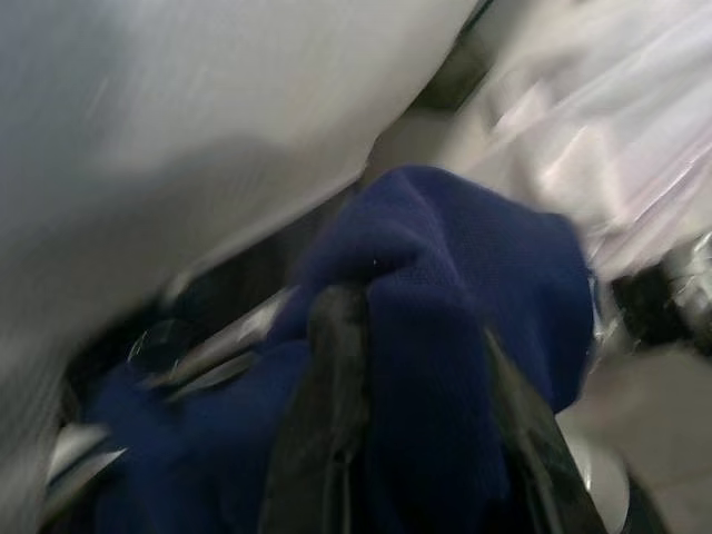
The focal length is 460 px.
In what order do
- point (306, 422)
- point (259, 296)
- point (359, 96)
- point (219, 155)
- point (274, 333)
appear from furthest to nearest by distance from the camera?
point (259, 296)
point (359, 96)
point (219, 155)
point (274, 333)
point (306, 422)

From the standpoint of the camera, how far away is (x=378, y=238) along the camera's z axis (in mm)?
94

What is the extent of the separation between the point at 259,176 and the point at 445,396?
9.05 inches

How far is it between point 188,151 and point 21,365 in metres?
0.148

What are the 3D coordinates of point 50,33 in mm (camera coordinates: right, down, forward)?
(-80, -60, 117)

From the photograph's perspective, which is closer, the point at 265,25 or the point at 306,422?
the point at 306,422

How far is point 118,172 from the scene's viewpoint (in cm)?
16.9

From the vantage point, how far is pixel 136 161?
171 mm

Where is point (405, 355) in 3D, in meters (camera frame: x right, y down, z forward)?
(0.007, 0.013, 0.067)

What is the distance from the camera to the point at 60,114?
133 millimetres

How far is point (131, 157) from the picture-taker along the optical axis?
0.168 m

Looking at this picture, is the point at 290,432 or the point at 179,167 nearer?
the point at 290,432

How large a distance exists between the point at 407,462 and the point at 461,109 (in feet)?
1.666

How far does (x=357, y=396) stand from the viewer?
0.213 feet

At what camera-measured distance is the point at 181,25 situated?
0.145m

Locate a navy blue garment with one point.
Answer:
(445, 255)

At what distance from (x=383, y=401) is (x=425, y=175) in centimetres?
7.2

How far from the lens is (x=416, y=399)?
0.208 feet
